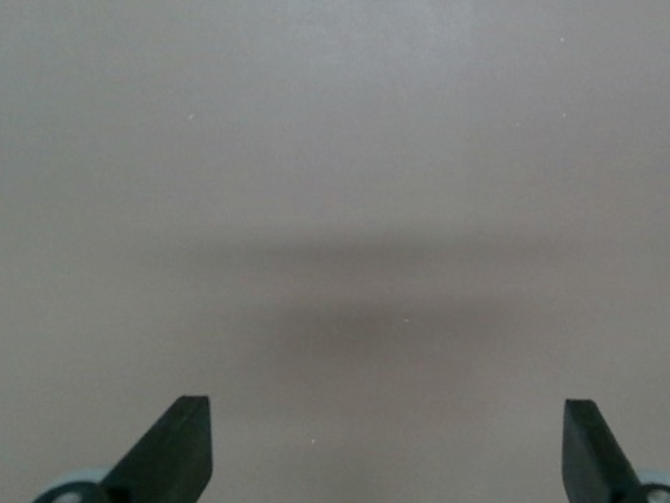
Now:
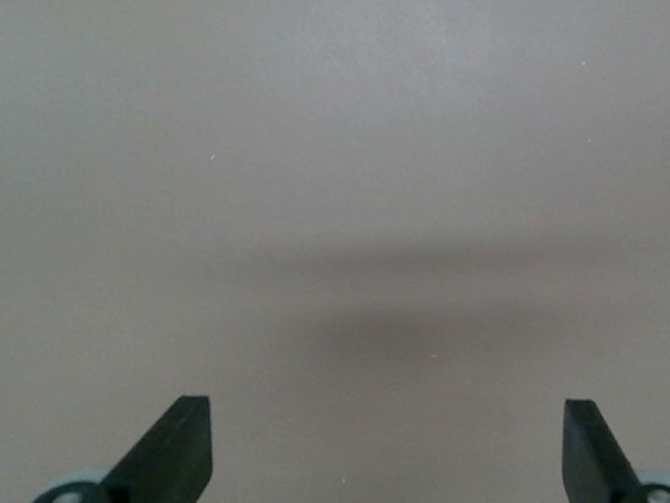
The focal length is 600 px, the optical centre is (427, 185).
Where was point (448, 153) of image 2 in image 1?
[427, 122]
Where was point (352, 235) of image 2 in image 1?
[329, 200]
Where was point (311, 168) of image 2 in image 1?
[290, 132]
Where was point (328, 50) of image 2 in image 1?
[311, 14]
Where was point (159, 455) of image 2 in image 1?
on the gripper
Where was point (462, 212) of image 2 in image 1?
[438, 180]
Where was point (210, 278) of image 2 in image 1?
[184, 239]
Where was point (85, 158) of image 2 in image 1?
[58, 112]
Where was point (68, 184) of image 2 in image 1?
[39, 139]
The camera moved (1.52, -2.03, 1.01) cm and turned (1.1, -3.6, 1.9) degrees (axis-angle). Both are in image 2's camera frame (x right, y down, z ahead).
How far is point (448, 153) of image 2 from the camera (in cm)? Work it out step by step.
Match in image 1: (427, 122)
Lens distortion: small
Without the rotation = (427, 122) rotated by (-1.1, 3.6, -1.9) degrees = (463, 133)
Disparity in y = 133 - 153 = -20 px
Pixels from centre = 133 - 185 = -52 px
Depth = (focal length * move down - pixels from centre * move ahead) / disparity = (600 * (-2.03) - (-52) * 1.01) / (-20) = (-1218 - (-52.52)) / (-20) = -1165.48 / (-20) = 58.3 cm
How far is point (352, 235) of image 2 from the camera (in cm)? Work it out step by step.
Match in image 1: (329, 200)
Lens distortion: small
Without the rotation = (329, 200) rotated by (-1.1, 3.6, -1.9) degrees = (368, 214)
Disparity in y = 214 - 235 = -21 px
Pixels from centre = 214 - 185 = 29 px
Depth = (focal length * move down - pixels from centre * move ahead) / disparity = (600 * (-2.03) - 29 * 1.01) / (-21) = (-1218 - 29.29) / (-21) = -1247.29 / (-21) = 59.4 cm
